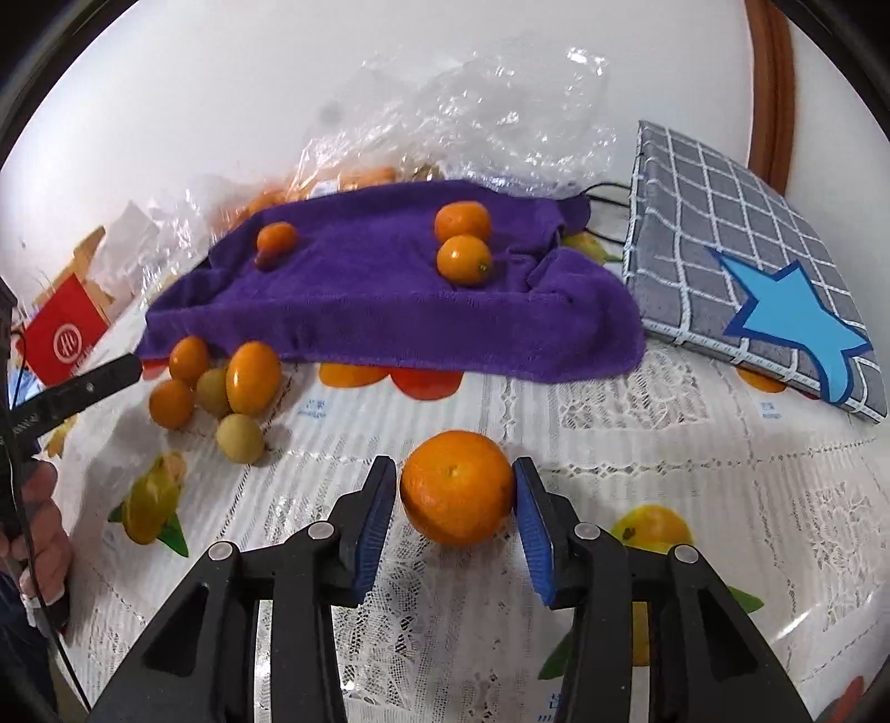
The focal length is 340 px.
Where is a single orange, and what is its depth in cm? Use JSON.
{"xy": [456, 487], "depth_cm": 9.9}
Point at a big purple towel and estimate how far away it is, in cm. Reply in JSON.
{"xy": [390, 295], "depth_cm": 16.0}
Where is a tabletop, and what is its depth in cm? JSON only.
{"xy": [696, 423], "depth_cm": 13.2}
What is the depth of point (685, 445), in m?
0.126
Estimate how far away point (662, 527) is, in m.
0.106
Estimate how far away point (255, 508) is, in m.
0.130
